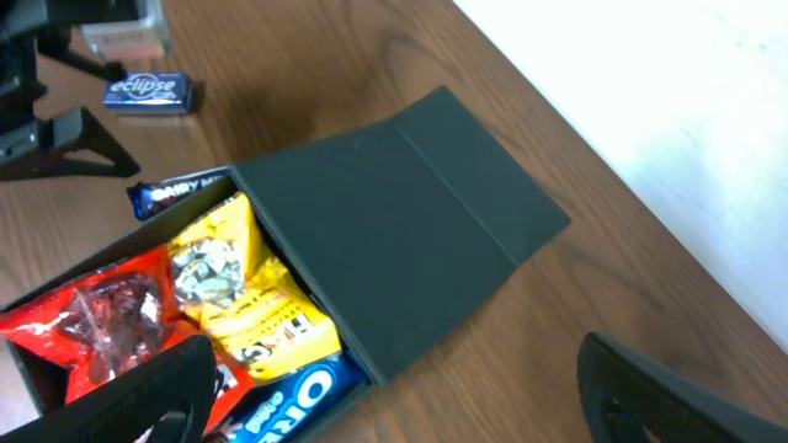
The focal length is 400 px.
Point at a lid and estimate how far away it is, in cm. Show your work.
Position in the image: (406, 214)
Edges: (349, 132), (476, 306)
Size in pixels = √((476 - 349)² + (306 - 132)²) = 215 px
True size ≈ 20.2 cm
Distance = focal length · true size / size in pixels = 400 · 20.2 / 215 = 37.6 cm
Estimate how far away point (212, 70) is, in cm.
43.6
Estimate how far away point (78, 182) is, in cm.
38.4
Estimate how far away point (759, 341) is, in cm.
37.0
